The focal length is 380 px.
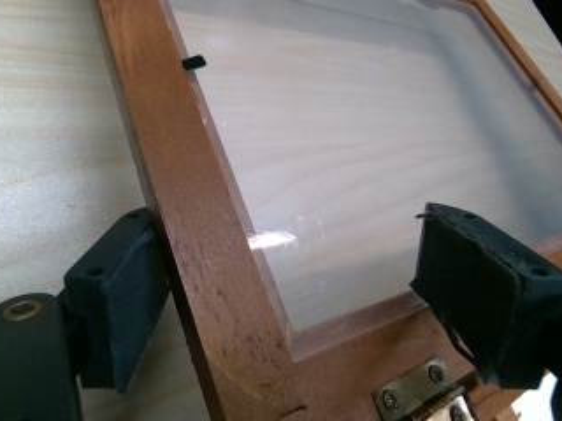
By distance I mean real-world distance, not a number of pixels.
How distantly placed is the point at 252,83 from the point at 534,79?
28.7cm

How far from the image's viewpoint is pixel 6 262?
9.6 centimetres

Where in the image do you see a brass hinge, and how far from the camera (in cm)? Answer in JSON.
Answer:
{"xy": [417, 386], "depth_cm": 7.5}

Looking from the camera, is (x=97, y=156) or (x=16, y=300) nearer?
(x=16, y=300)

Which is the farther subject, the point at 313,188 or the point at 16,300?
the point at 313,188

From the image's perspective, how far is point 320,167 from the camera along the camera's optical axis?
169mm

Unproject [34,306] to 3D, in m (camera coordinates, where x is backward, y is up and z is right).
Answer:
(-0.062, -0.016, -0.042)

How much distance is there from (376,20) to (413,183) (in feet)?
0.405

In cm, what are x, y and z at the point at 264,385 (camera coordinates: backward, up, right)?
(-6.7, -3.1, -0.3)

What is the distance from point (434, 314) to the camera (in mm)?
90

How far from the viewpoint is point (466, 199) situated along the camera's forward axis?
0.218 m

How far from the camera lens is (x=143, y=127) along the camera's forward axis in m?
0.086

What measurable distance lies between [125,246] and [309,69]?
0.153 m

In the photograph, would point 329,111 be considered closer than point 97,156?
No

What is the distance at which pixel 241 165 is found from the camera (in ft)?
0.483

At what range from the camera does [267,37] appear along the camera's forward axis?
18.8cm

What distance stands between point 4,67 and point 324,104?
0.131 meters

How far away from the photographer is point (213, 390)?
65mm
